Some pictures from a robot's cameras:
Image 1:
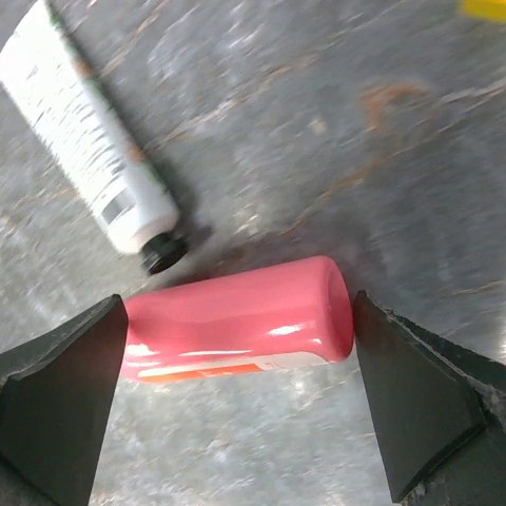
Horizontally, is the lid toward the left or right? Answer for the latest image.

Left

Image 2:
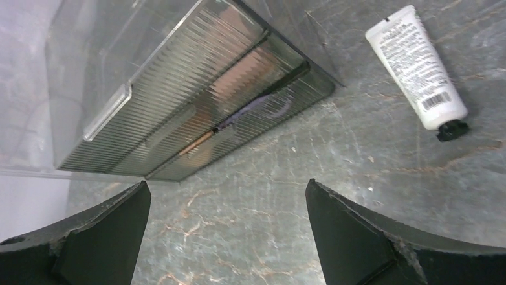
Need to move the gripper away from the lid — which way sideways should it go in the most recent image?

Left

